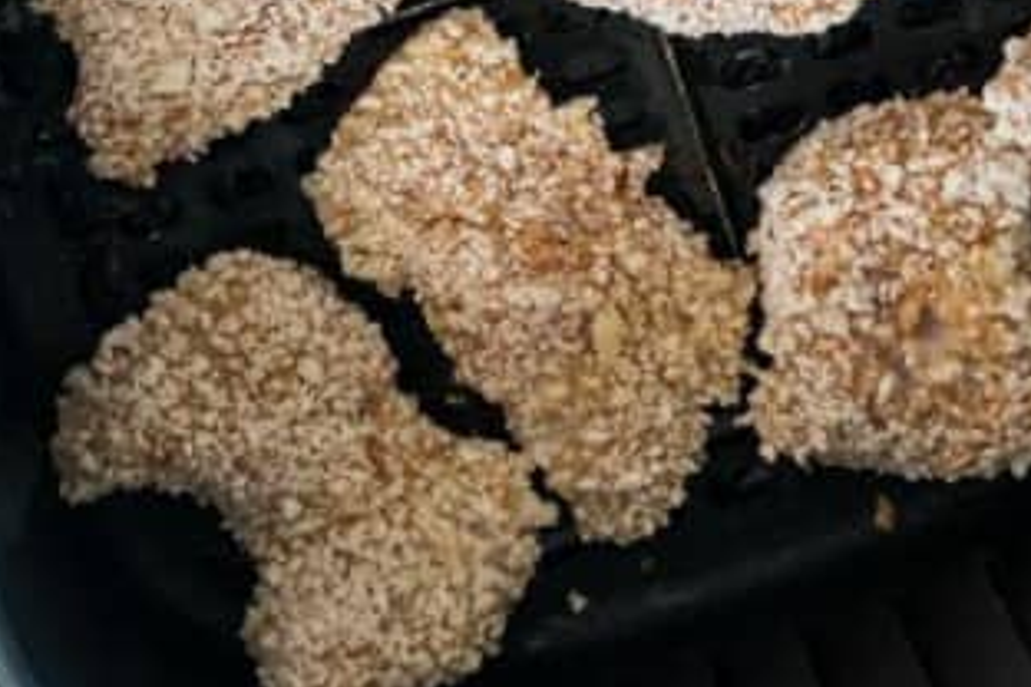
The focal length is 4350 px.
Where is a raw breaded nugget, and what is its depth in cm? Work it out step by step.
Location: (540, 265)
Edge pixels: (391, 54), (692, 473)
Size in pixels = sqrt((692 - 391)^2 + (473 - 54)^2) = 516 px
Actual size: about 7.7 cm
Distance = focal length * actual size / size in pixels = 4350 * 7.7 / 516 = 64.9 cm
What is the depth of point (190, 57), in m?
0.638
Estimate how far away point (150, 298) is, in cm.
64.8
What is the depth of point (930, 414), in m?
0.640
